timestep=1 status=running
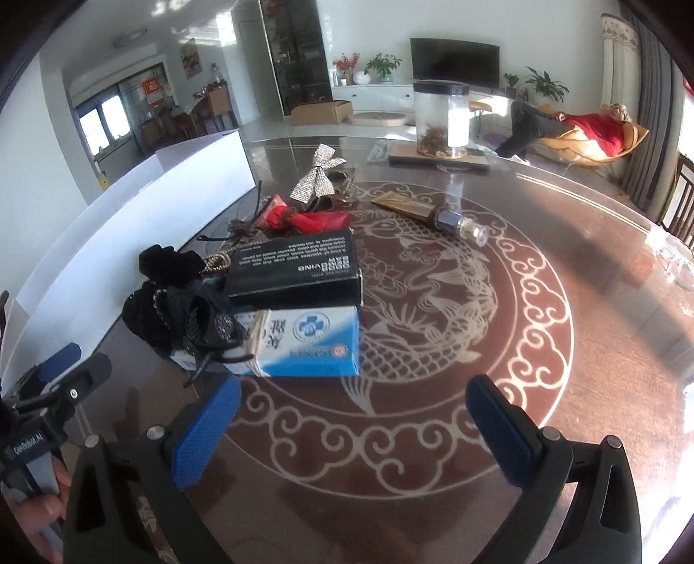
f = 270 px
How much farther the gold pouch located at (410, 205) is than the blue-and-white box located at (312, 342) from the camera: 10.6 centimetres.
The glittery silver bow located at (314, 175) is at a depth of 26.7 centimetres.
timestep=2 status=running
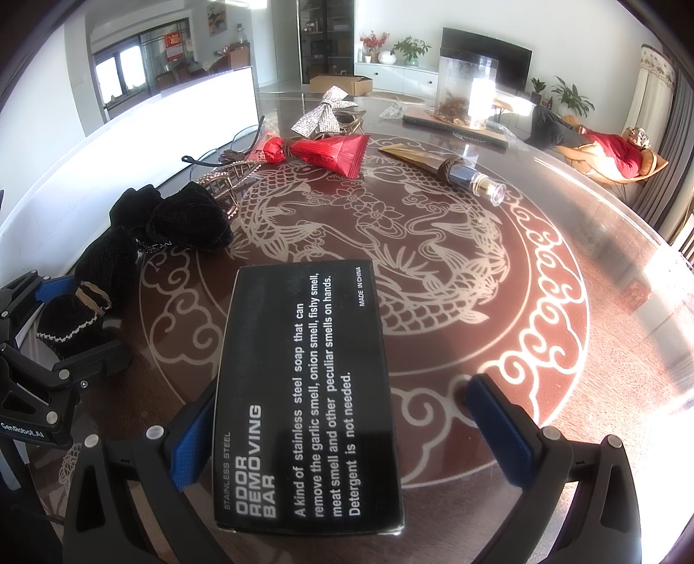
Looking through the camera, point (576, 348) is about 12.0 centimetres away.
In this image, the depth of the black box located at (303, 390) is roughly 7.9 centimetres.
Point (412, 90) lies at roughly 205.1 centimetres from the camera.
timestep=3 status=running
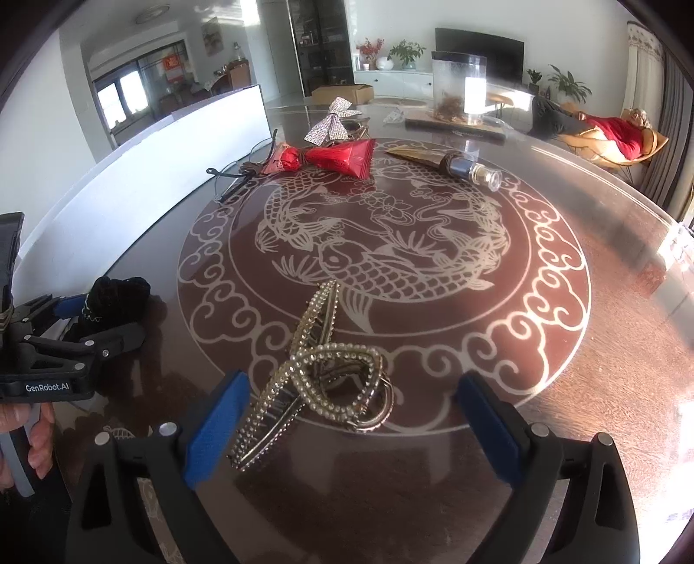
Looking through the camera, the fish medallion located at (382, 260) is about 17.0 centimetres away.
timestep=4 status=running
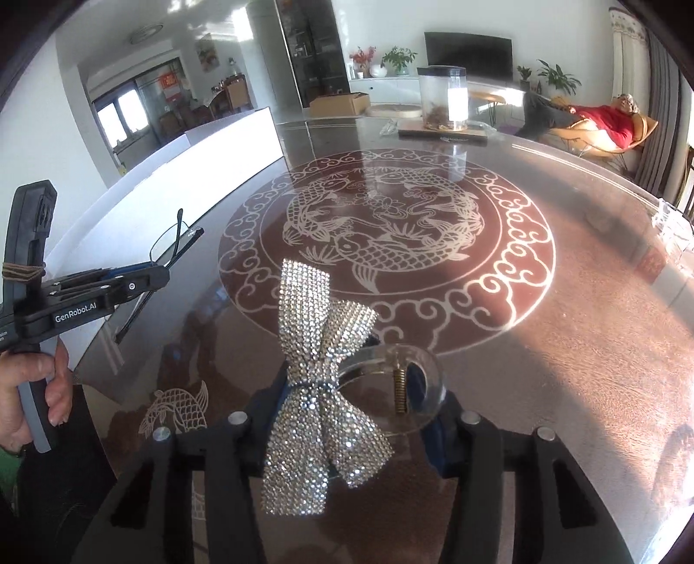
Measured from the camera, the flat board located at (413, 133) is 39.2 centimetres away.
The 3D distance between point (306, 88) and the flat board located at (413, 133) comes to 340.7 centimetres.
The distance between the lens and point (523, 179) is 27.0 centimetres.
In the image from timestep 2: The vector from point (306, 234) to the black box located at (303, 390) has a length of 11.8 centimetres.
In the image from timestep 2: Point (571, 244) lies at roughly 17.6 centimetres from the camera.
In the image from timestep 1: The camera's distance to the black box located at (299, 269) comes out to 18.7 centimetres.
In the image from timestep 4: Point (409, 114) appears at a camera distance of 205.5 centimetres.
